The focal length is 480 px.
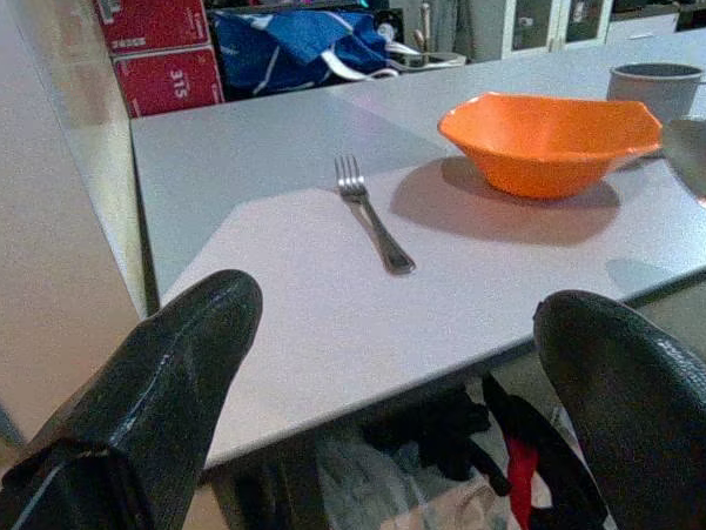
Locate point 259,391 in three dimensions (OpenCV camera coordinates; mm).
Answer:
(-48, 66, 244)

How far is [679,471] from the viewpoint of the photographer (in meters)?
0.062

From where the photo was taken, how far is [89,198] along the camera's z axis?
0.251 m

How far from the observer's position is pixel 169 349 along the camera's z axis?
0.224 ft

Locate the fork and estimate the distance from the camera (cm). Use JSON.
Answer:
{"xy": [371, 217], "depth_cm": 39.3}

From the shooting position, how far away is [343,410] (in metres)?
0.230

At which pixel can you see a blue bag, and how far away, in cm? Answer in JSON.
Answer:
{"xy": [294, 47], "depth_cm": 87.8}

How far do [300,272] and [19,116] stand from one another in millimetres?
181

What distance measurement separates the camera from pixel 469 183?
443 millimetres

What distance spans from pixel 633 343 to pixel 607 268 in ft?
0.898

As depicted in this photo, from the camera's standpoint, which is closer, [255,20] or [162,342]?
[162,342]

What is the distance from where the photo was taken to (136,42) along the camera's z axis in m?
0.696

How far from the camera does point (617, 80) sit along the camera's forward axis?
468 mm

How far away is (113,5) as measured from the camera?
2.163ft

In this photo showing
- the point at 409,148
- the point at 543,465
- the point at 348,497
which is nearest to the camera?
the point at 409,148

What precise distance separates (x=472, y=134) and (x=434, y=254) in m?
0.172

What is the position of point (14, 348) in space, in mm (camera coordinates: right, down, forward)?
(-192, 48, 269)

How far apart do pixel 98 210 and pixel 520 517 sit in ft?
2.255

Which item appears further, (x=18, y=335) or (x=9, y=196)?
(x=18, y=335)
